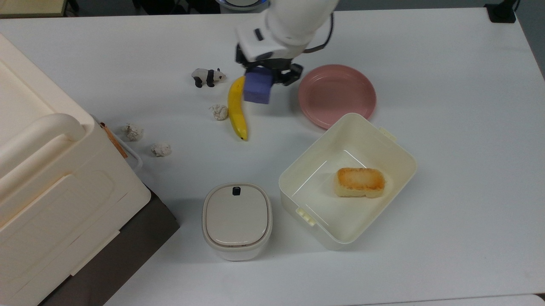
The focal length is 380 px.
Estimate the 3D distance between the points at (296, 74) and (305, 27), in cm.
18.5
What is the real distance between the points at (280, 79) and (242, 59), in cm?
9.1
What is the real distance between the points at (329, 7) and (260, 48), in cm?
13.5
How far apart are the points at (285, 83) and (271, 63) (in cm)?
10.3
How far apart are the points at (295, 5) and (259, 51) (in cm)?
10.8
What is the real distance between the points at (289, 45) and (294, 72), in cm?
13.8
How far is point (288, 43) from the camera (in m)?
0.621
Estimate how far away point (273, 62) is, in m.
0.697
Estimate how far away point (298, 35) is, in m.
0.603
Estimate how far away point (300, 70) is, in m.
0.759
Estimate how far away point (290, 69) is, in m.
0.757
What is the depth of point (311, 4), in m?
0.527
